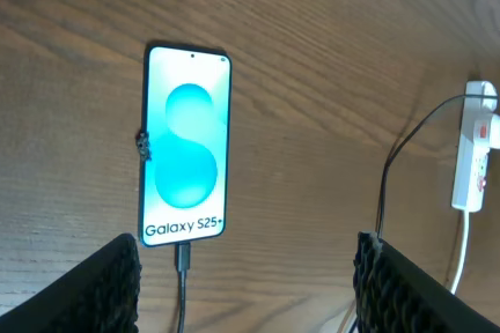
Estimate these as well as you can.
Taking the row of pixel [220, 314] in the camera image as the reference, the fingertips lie above it.
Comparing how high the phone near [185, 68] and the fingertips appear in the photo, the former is higher.
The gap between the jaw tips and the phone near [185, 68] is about 22.7 cm.
